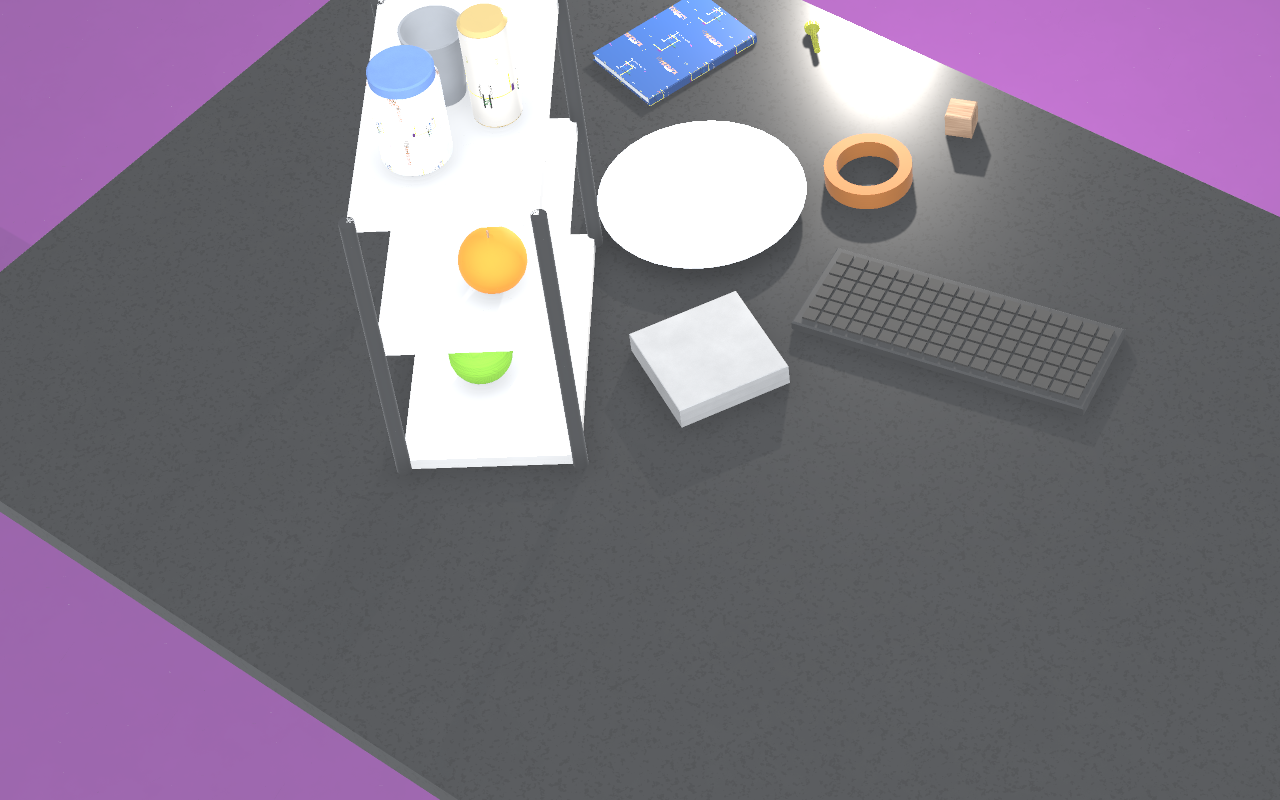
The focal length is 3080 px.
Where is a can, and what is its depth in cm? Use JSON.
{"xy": [489, 65], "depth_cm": 318.7}
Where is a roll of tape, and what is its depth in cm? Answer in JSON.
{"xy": [874, 192], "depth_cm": 366.5}
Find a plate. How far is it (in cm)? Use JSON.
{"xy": [701, 194], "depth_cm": 371.9}
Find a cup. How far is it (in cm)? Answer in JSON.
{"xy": [440, 44], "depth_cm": 328.9}
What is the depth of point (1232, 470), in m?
3.36
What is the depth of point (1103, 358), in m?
3.47
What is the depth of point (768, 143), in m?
3.75
